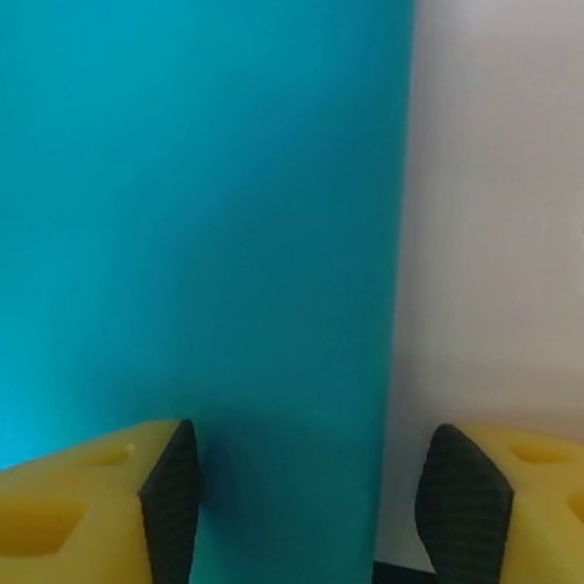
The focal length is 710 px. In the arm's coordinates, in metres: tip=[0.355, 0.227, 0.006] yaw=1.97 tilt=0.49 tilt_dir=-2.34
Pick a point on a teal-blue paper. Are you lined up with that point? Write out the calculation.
Teal-blue paper: pixel (91, 195)
Where the gripper would land: (324, 453)
Gap right in the image ≈ -0.029 m
Gap up in the image ≈ 0.034 m
Image right, in the arm's axes = (cos(yaw), sin(yaw)) = (cos(1.97), sin(1.97)) = (-0.389, 0.921)
Image up, in the arm's axes = (-sin(yaw), cos(yaw)) = (-0.921, -0.389)
Move = gap right × image right + gap up × image up = -0.029 × (-0.389, 0.921) + 0.034 × (-0.921, -0.389) = (-0.020, -0.040) m
New position = tip + move = (0.355, 0.227) + (-0.020, -0.040) = (0.335, 0.187) m
Length of the move = √((-0.020)² + (-0.040)²) = 0.045 m
Lined up (within 0.02 m)? 0.045 ≥ 0.02, so no
